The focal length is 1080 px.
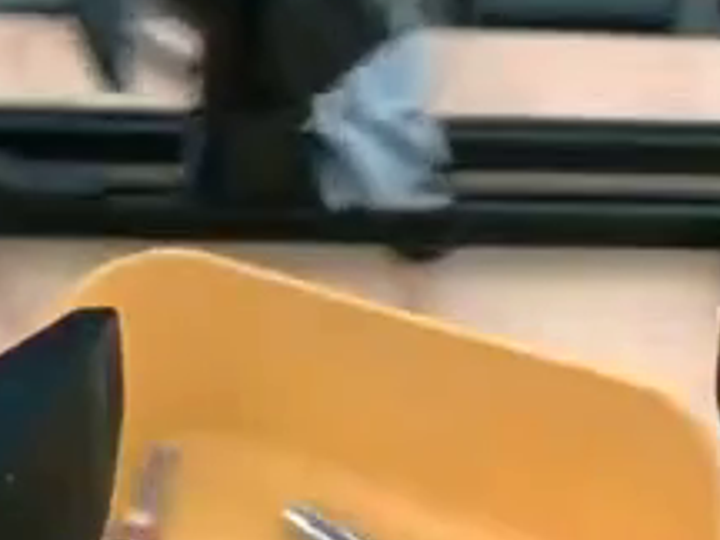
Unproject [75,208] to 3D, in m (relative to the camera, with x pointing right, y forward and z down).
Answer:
(-0.119, 0.446, -0.026)

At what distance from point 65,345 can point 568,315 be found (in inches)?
14.42

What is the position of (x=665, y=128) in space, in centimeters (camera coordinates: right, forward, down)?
(14.3, 51.0, -6.8)

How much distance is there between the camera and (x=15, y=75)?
528mm

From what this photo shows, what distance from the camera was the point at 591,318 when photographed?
44.5 centimetres

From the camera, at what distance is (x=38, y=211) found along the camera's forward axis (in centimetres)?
44.6

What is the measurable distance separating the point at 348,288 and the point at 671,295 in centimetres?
13.6

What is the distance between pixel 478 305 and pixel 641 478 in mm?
136

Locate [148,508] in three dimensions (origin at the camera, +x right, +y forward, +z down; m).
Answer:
(-0.068, 0.353, 0.076)

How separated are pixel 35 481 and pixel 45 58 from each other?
1.631 ft

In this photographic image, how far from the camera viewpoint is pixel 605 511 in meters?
0.336

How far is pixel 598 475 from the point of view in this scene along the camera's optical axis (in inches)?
13.01

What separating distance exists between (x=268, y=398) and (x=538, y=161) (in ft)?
0.622

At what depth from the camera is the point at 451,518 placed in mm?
363

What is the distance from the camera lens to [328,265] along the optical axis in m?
0.452

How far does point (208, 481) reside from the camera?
0.366 metres

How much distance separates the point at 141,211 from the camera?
1.467 ft
